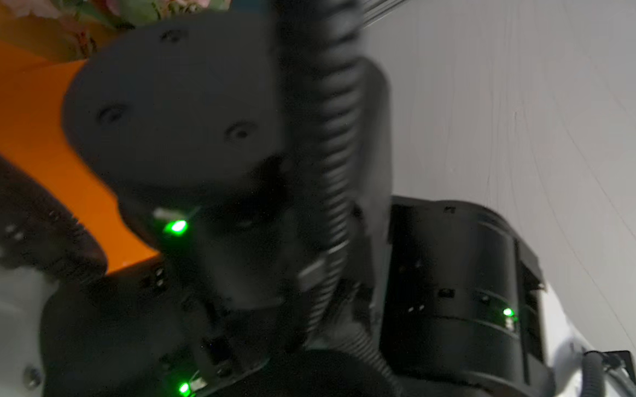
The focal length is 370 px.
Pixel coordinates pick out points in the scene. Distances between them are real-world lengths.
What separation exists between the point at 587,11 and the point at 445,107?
0.298 m

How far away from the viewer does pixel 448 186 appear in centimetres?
76.2

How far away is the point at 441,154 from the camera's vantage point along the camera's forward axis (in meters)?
0.769

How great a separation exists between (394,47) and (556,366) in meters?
0.790

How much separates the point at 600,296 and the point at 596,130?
11.25 inches

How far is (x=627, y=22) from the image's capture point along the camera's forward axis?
21.63 inches

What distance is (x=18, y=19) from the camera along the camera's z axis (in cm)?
38.8

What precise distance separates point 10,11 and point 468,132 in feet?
2.201

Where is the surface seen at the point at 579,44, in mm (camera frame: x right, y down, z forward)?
(473, -263, 597)

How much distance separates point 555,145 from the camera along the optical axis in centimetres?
62.4

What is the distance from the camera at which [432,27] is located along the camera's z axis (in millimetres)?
774

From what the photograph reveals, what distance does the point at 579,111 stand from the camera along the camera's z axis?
597mm

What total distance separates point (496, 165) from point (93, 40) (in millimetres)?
643

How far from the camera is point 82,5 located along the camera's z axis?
39.4 cm

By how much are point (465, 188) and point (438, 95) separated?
0.198 metres

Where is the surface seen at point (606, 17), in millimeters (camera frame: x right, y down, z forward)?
(505, -300, 570)

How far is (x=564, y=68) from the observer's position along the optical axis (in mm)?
612

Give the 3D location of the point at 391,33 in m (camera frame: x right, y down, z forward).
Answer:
(0.172, -0.350, 0.833)
